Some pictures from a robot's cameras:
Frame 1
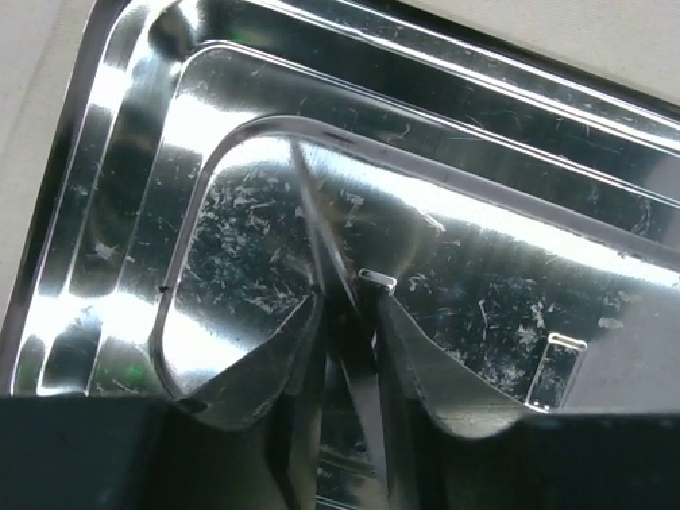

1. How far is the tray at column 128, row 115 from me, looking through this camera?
roughly 5.8 inches
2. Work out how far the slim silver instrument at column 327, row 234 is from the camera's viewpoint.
roughly 6.0 inches
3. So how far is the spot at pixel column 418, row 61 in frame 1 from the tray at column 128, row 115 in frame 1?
roughly 3.2 inches
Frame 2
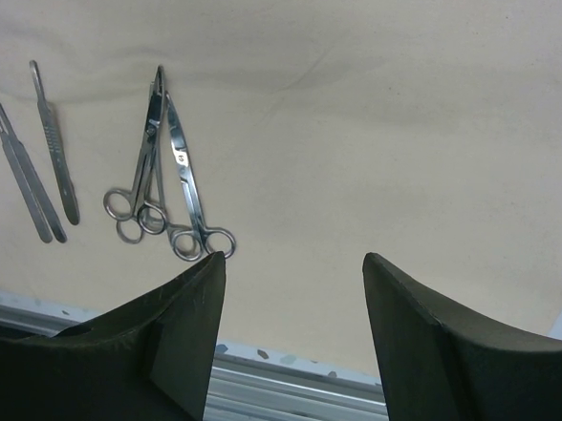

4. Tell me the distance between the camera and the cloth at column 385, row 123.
roughly 9.5 inches
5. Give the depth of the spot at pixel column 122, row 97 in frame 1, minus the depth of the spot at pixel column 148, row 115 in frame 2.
-4.8 inches
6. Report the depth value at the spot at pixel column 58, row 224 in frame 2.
roughly 13.4 inches
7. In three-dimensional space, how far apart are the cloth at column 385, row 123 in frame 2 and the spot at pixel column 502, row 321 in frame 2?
roughly 7.5 inches
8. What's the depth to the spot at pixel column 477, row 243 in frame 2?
roughly 10.5 inches
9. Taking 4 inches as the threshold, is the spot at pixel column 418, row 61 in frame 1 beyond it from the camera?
yes
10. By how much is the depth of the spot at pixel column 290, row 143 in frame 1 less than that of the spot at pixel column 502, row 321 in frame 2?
5.7 inches
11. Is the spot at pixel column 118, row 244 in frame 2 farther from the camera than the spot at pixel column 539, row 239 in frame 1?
yes
